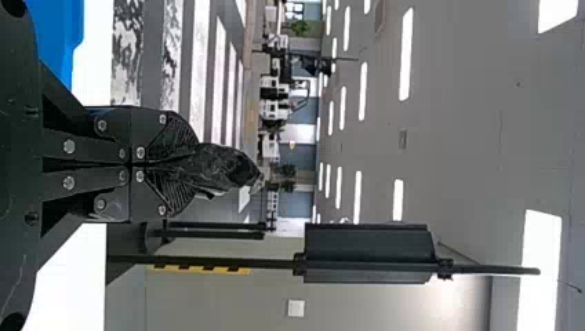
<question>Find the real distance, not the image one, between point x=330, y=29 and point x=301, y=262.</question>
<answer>32.3 feet.</answer>
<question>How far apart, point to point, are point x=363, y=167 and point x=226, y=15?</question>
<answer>11.9 feet.</answer>
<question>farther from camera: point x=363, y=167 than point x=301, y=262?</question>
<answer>Yes.</answer>
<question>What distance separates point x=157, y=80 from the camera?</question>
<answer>7.4 feet.</answer>
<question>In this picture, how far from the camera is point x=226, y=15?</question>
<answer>14.8 feet.</answer>
